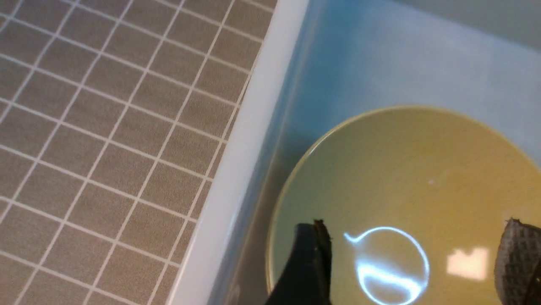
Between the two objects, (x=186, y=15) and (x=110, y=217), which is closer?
(x=110, y=217)

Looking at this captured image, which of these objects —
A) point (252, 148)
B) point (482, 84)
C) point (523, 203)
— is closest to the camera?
point (252, 148)

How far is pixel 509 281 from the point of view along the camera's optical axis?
0.370 feet

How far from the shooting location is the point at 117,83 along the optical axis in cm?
38.8

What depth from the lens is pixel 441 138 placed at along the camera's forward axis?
299 millimetres

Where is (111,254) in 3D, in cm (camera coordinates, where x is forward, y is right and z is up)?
(33.1, -13.9, -8.4)

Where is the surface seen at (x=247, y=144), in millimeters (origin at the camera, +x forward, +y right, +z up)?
(226, -15, 8)

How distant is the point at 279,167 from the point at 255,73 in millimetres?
145

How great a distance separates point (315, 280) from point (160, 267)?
0.276 meters

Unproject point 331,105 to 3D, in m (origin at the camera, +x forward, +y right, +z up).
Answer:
(0.403, 0.062, 0.055)

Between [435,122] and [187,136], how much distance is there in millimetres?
226

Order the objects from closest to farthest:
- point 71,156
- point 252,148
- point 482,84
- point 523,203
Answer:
point 252,148
point 523,203
point 71,156
point 482,84

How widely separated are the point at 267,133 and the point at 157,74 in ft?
0.689

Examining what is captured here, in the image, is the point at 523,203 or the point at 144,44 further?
the point at 144,44

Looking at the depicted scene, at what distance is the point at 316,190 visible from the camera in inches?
11.31

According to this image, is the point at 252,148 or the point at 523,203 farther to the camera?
the point at 523,203

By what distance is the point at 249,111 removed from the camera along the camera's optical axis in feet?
0.768

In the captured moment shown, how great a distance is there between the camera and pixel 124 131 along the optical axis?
14.61 inches

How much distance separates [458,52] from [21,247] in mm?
484

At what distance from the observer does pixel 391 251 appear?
0.331 m

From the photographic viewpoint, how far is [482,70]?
0.437m

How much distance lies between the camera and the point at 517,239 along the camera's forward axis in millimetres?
111

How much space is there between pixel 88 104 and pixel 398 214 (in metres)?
0.309
